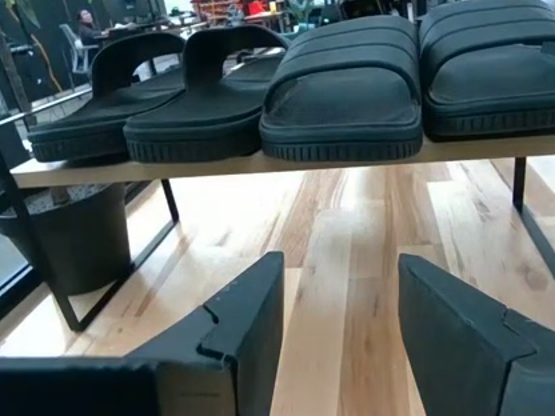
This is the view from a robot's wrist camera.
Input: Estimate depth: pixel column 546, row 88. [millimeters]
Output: ~206 millimeters
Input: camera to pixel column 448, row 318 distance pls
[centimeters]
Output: ~7.4 centimeters
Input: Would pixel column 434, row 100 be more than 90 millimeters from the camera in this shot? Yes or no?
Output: Yes
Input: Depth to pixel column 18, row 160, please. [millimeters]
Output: ~322 millimeters
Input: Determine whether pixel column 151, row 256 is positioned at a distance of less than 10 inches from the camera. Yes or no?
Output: No
